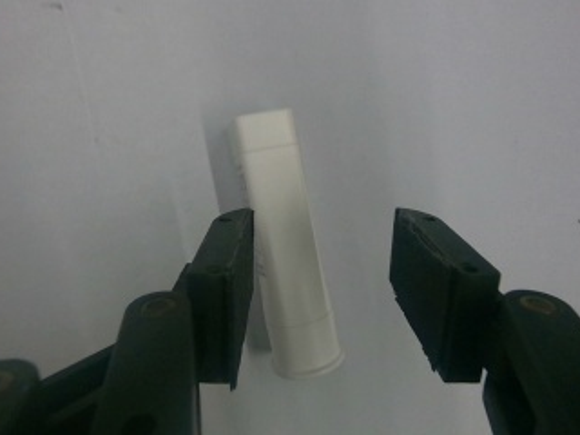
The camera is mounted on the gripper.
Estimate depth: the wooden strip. I can't find the wooden strip in this picture.
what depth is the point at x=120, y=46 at The camera sees the point at x=120, y=46 at a depth of 12.9 cm.
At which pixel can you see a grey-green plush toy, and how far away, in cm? No grey-green plush toy in view, so I can't say.
